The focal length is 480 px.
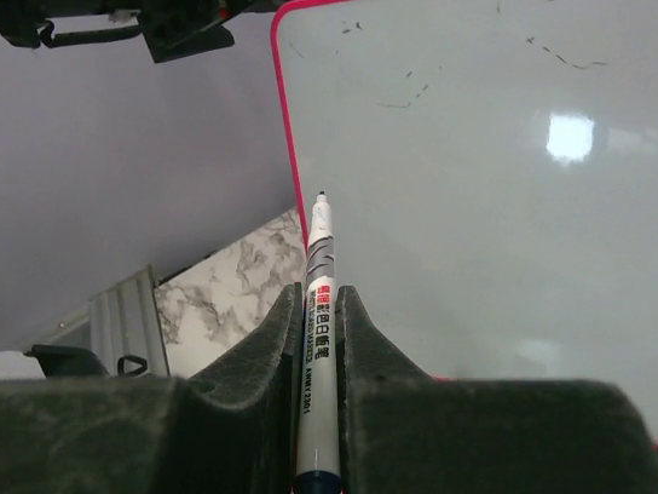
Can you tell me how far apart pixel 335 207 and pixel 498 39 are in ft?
0.568

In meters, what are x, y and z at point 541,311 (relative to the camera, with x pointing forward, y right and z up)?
(0.314, 0.143, -0.044)

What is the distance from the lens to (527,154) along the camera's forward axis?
0.908 ft

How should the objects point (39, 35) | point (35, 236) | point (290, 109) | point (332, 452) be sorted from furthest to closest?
1. point (35, 236)
2. point (290, 109)
3. point (39, 35)
4. point (332, 452)

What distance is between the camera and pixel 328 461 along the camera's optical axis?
9.1cm

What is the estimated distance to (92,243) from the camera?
2.056ft

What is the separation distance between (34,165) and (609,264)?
581 millimetres

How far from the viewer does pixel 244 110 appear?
606mm

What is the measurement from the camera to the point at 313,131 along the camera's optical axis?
1.190 feet

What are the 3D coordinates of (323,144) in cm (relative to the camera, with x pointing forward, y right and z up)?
(36.3, -0.4, 7.8)

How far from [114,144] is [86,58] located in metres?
0.100

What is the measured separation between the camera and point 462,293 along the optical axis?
0.344 metres

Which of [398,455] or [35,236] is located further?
[35,236]

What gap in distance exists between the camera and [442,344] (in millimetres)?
376

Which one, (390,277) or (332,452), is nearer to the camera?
(332,452)

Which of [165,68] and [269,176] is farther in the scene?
[269,176]

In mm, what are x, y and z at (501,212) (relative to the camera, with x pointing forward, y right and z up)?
(302, 111, 22)

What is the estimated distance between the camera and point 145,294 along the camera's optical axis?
0.644 m

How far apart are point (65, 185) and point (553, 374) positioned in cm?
55.7

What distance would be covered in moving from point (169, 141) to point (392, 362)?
56.4cm

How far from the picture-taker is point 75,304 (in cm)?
66.5

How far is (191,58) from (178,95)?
0.045 m

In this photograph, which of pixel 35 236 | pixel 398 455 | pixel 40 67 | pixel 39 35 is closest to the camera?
pixel 398 455
